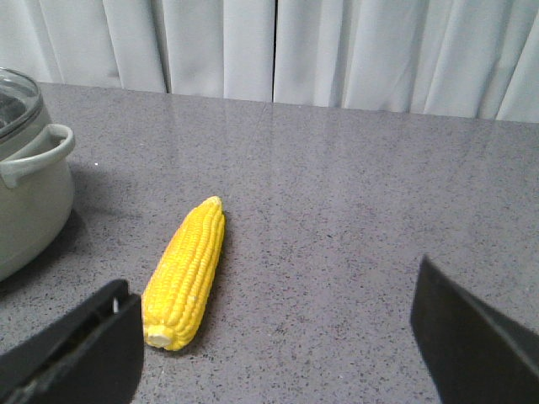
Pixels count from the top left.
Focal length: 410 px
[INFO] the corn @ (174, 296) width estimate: 5 centimetres
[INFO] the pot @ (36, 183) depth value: 36 centimetres
